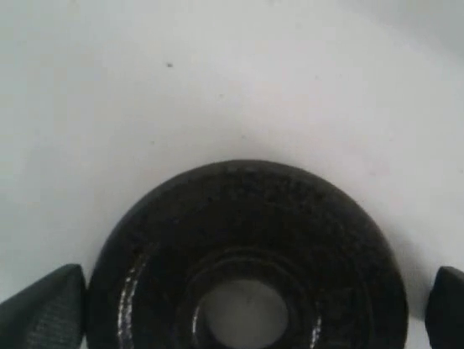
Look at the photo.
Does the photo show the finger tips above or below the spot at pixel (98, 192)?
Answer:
below
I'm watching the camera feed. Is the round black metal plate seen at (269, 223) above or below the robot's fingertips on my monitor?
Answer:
above
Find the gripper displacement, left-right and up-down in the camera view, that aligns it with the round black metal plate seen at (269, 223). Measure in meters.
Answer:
right by 0.001 m, up by 0.022 m
